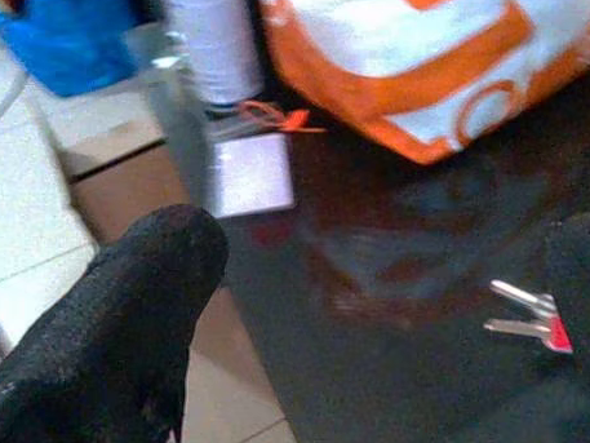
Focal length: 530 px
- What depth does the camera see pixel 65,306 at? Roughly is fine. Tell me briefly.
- Somewhere near 7 centimeters.
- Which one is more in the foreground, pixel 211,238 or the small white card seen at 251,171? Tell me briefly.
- Closer: pixel 211,238
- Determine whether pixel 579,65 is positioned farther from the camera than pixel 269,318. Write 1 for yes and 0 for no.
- 1
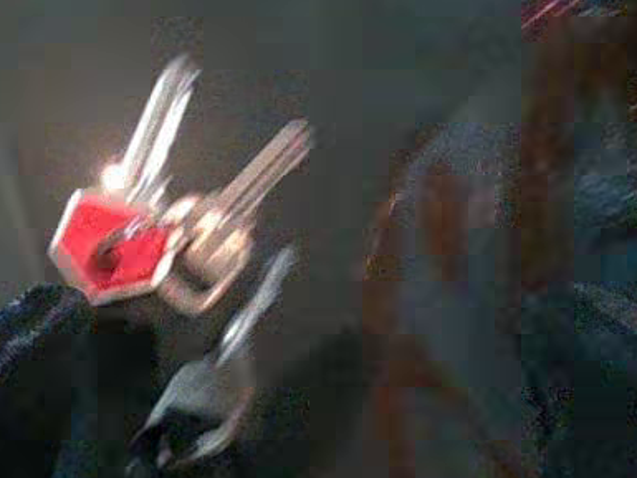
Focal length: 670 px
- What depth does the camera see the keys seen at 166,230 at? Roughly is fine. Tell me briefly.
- Somewhere near 12 centimeters.
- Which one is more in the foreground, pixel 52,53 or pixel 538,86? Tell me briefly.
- Closer: pixel 52,53
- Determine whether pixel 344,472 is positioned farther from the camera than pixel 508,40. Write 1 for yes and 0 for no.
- 0
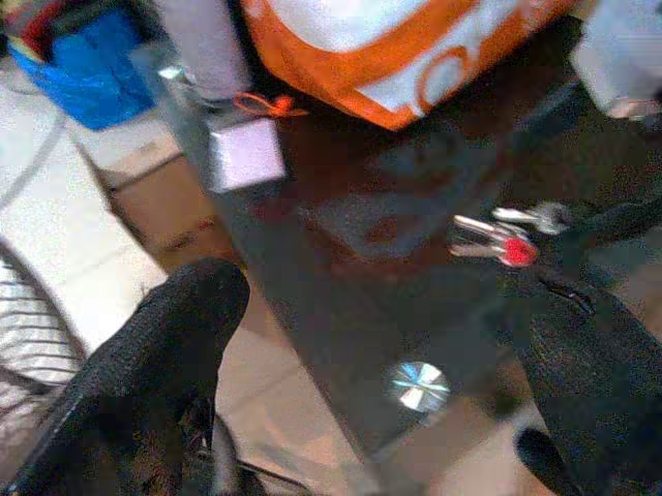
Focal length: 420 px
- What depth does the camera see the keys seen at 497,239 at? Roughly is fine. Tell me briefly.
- Somewhere near 28 centimeters.
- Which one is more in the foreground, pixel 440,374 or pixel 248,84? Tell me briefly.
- Closer: pixel 440,374
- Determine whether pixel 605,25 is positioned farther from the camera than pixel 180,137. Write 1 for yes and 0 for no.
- 0
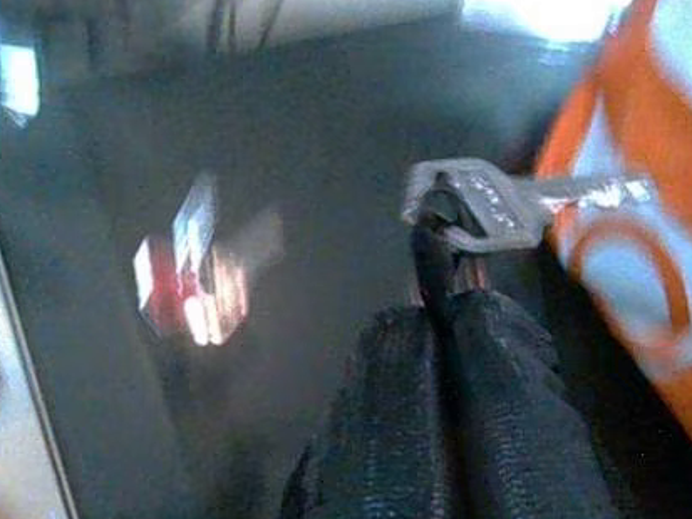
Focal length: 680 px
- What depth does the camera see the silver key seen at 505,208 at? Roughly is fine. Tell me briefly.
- Somewhere near 10 centimeters.
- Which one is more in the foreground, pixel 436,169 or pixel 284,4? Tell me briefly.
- Closer: pixel 436,169
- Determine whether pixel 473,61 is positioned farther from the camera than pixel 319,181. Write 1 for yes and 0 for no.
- 1
